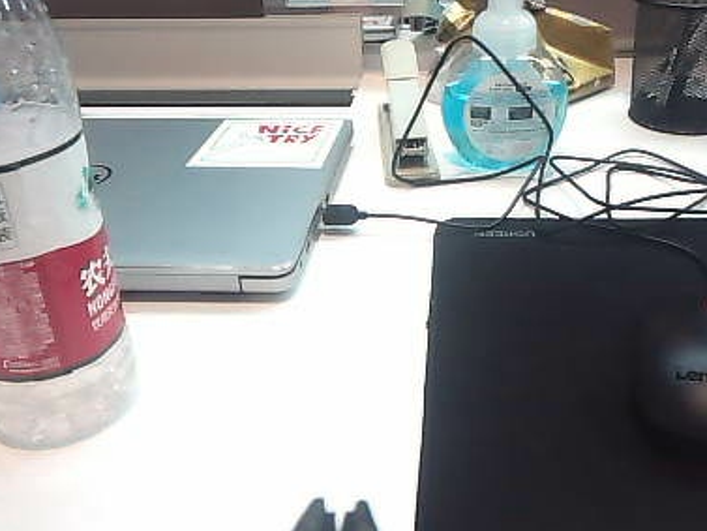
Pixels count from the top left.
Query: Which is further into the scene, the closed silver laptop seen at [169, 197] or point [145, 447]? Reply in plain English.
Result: Between the closed silver laptop seen at [169, 197] and point [145, 447], the greater distance from the camera belongs to the closed silver laptop seen at [169, 197].
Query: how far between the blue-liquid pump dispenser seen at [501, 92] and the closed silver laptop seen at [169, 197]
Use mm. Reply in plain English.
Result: Between the blue-liquid pump dispenser seen at [501, 92] and the closed silver laptop seen at [169, 197], the distance is 224 mm.
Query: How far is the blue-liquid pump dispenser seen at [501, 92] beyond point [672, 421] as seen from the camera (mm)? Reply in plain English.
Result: In this image, the blue-liquid pump dispenser seen at [501, 92] is behind point [672, 421] by roughly 228 mm.
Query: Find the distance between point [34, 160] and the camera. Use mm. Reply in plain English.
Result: Measured from the camera, point [34, 160] is 317 mm away.
